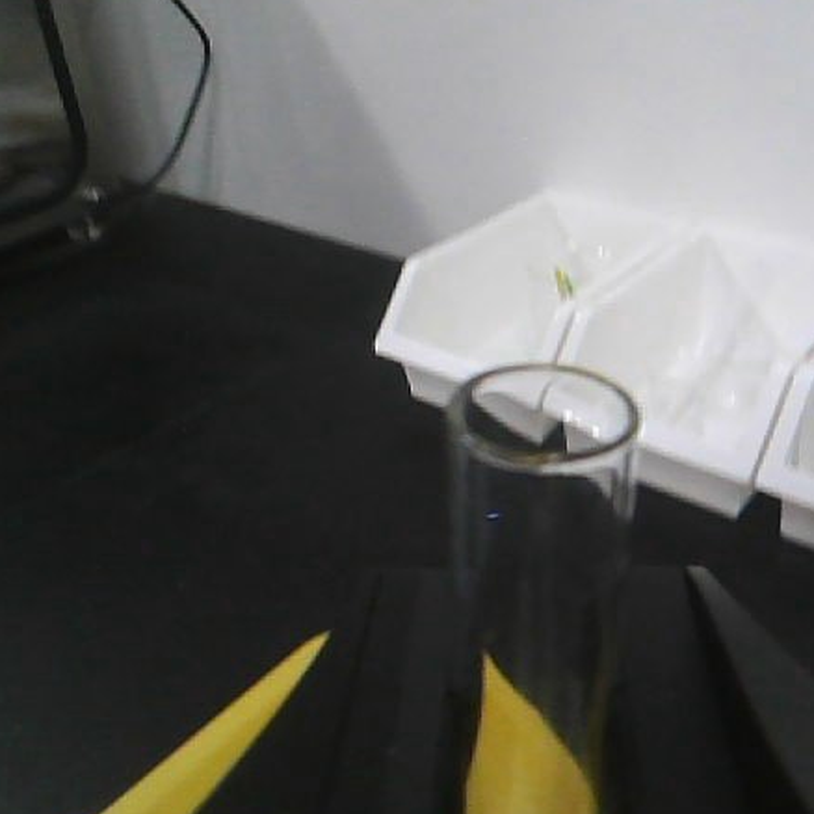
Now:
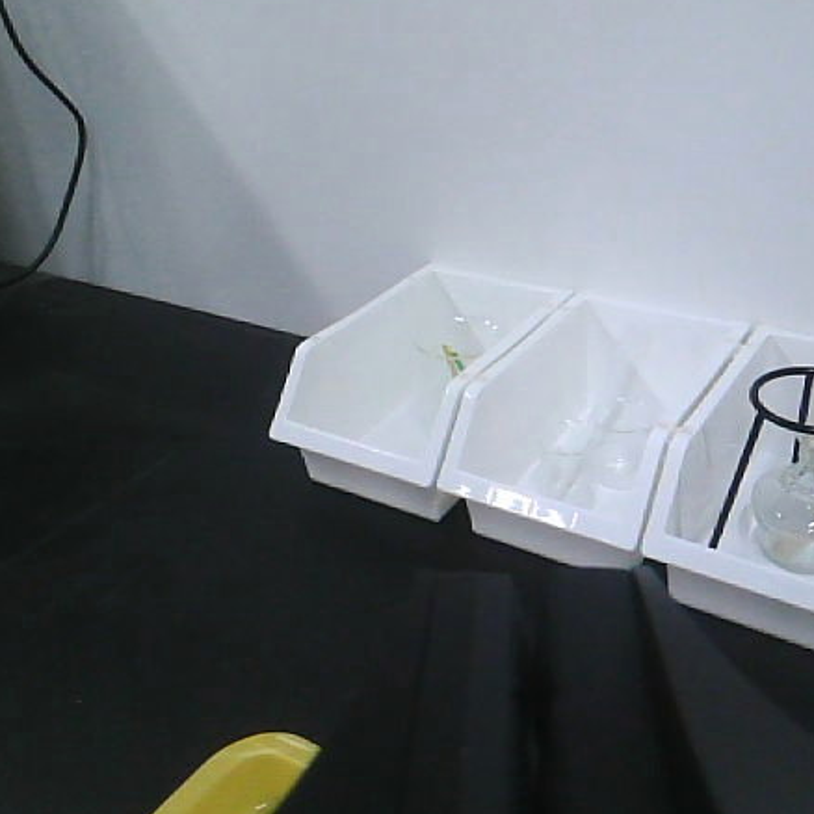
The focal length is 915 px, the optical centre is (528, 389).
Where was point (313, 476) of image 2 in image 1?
[415, 393]
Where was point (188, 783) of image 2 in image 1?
[285, 668]
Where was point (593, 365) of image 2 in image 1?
[709, 300]
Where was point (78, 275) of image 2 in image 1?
[195, 193]
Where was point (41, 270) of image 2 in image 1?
[159, 186]
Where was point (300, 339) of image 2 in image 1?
[408, 257]
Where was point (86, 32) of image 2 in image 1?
out of view
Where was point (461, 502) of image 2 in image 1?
[560, 426]
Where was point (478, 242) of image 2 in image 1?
[596, 167]
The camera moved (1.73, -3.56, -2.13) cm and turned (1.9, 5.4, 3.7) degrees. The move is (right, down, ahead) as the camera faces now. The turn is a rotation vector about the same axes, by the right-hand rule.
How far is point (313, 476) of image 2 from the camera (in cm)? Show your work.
In image 1: (415, 393)
Lens distortion: small
Corrected for the turn = (415, 393) rotated by (-1.9, -5.4, -3.7) degrees = (328, 434)
Disparity in y = 434 − 476 = -42 px
Pixels from centre = 434 − 389 = 45 px
Depth = (focal length × move down − pixels from centre × move ahead) / disparity = (915 × (-3.56) − 45 × (-2.13)) / (-42) = (-3257.4 − (-95.85)) / (-42) = -3161.55 / (-42) = 75.3 cm
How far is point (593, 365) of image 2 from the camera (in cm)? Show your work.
In image 1: (709, 300)
Lens distortion: small
Corrected for the turn = (709, 300) rotated by (-1.9, -5.4, -3.7) degrees = (615, 323)
Disparity in y = 323 − 365 = -42 px
Pixels from centre = 323 − 389 = -66 px
Depth = (focal length × move down − pixels from centre × move ahead) / disparity = (915 × (-3.56) − (-66) × (-2.13)) / (-42) = (-3257.4 − 140.58) / (-42) = -3397.98 / (-42) = 80.9 cm
